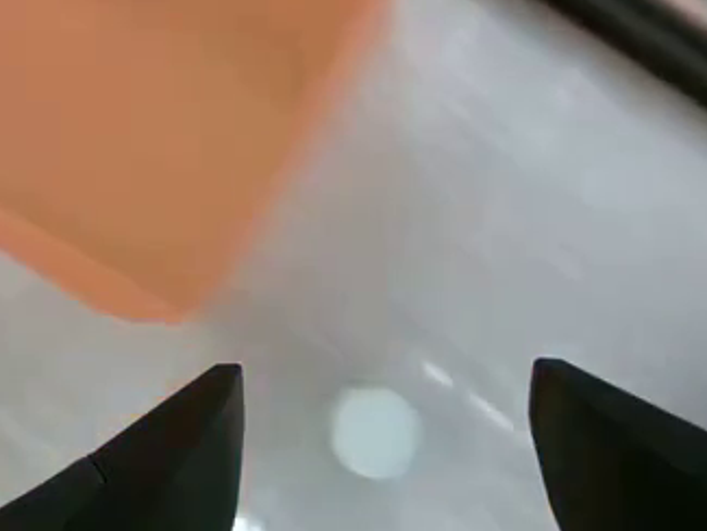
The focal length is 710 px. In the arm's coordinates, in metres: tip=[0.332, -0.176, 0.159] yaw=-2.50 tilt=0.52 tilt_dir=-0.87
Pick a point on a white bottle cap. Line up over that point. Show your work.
White bottle cap: at (377, 431)
Where the gripper would land: (380, 395)
Gap right in the image ≈ -0.002 m
Gap up in the image ≈ -0.014 m
Image right, in the arm's axes = (cos(yaw), sin(yaw)) = (cos(-2.50), sin(-2.50)) = (-0.801, -0.598)
Image up, in the arm's axes = (-sin(yaw), cos(yaw)) = (0.598, -0.801)
Move = gap right × image right + gap up × image up = -0.002 × (-0.801, -0.598) + (-0.014) × (0.598, -0.801) = (-0.007, 0.012) m
New position = tip + move = (0.332, -0.176) + (-0.007, 0.012) = (0.325, -0.164) m
Length of the move = √((-0.007)² + 0.012²) = 0.014 m
Lined up to begin with (within 0.02 m)? 0.014 < 0.02, so yes
